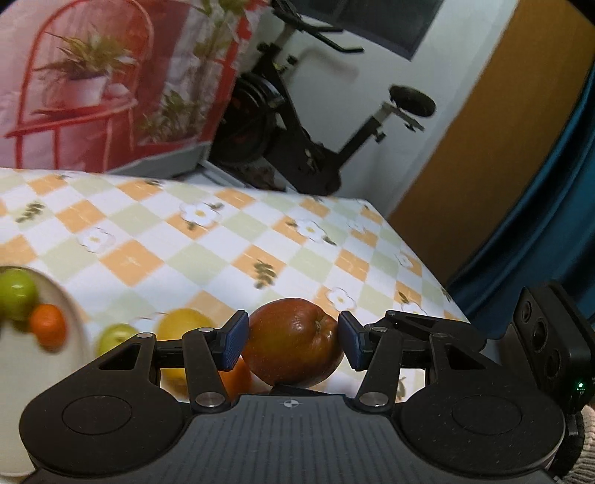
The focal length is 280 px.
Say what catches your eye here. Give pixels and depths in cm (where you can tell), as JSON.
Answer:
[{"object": "yellow fruit", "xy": [179, 328]}, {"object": "green fruit", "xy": [17, 294]}, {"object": "small orange", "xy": [48, 326]}, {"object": "checkered tablecloth", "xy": [208, 245], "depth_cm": 34.0}, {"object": "red apple", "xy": [294, 343], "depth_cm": 15.1}, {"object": "exercise bike", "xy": [298, 141], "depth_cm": 113.2}]

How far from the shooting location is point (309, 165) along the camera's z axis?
115.4cm

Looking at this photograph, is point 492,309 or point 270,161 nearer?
point 492,309

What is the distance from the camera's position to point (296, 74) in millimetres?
1293

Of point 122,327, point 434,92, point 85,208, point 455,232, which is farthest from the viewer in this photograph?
point 434,92

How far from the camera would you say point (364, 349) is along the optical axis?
10.7cm

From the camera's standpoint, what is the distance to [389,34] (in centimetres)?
106.7

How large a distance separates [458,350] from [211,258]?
0.293 metres

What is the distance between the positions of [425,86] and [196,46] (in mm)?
1048

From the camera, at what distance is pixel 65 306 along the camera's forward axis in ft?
0.585

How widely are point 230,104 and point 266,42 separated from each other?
0.362m

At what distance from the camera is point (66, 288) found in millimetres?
209

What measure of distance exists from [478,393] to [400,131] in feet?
4.710

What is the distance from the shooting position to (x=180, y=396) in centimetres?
18.6

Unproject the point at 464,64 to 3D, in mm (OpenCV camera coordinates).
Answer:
(847, -918, 929)

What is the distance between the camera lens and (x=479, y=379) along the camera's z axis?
58 mm

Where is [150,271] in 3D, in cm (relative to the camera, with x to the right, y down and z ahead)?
(-15.3, 2.2, 27.4)

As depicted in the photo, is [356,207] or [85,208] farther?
[356,207]
